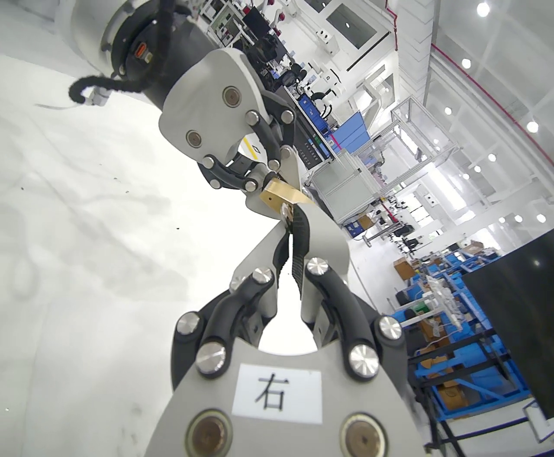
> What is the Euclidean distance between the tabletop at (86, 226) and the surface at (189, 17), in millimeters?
I'd say 222 mm.
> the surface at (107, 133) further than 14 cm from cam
yes
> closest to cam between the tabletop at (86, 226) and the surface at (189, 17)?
The surface at (189, 17) is closest.
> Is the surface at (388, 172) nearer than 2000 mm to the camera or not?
no
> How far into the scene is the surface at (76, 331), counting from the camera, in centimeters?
I'd say 15.5 cm.
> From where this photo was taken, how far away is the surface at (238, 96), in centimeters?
Estimated at 12.9 cm.
